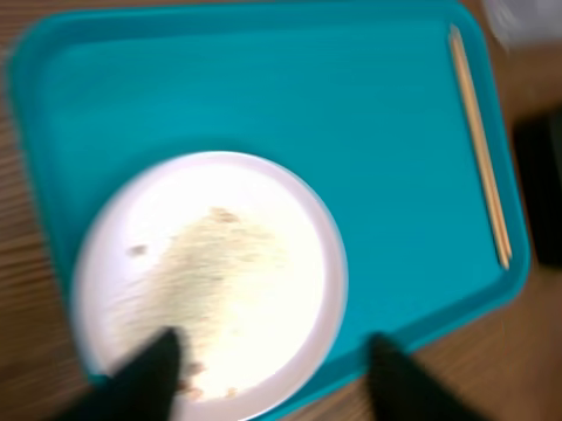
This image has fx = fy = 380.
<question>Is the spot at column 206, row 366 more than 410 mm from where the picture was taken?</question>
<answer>No</answer>
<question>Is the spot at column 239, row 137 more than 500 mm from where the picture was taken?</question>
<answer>No</answer>
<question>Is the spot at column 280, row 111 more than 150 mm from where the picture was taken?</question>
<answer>Yes</answer>
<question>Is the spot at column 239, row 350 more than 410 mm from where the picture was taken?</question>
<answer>No</answer>
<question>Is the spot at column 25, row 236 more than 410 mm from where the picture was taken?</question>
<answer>No</answer>
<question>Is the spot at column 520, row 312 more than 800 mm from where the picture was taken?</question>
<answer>No</answer>
